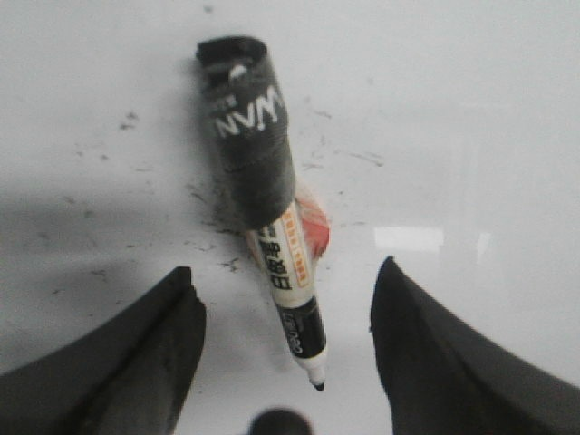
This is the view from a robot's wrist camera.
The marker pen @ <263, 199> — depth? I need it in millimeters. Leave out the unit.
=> 136
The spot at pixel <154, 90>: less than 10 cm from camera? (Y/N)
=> N.
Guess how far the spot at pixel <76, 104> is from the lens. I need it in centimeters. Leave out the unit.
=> 15
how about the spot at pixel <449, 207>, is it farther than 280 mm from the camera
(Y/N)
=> N.
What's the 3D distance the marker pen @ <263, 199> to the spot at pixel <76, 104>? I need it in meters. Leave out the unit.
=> 0.07
